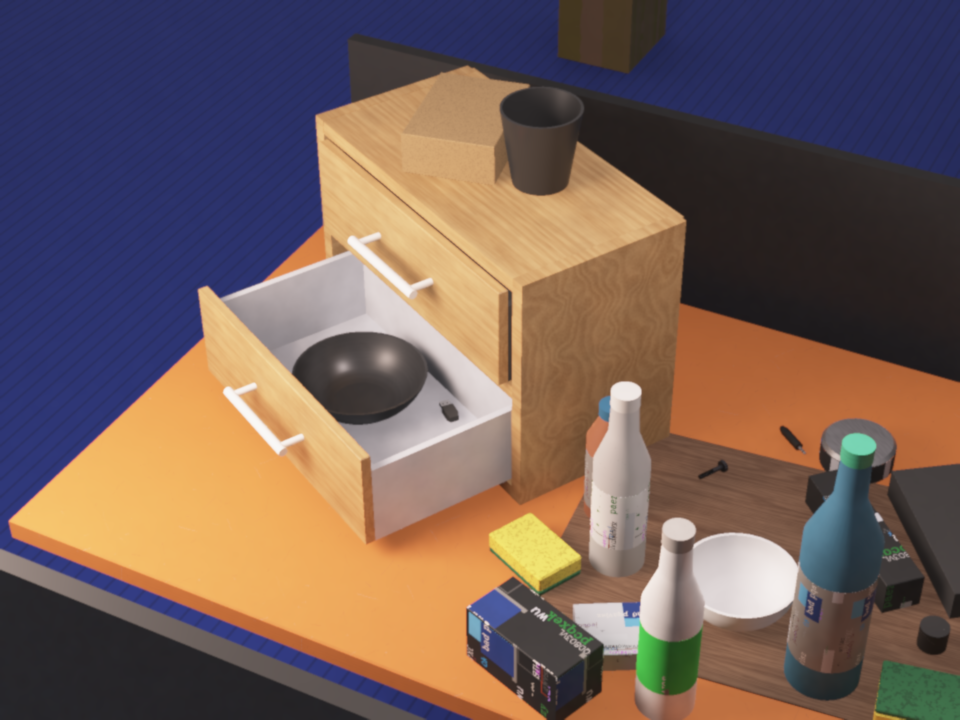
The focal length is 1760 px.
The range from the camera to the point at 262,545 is 1.92 m.
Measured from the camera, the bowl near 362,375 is 2.12 m away.
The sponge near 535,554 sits 1.87 m from the camera.
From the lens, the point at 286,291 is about 2.13 m away.
